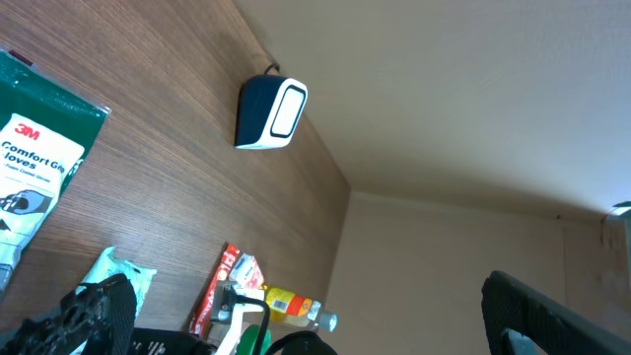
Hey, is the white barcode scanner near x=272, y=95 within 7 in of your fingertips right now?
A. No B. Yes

A.

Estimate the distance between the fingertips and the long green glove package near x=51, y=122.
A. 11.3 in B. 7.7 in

A.

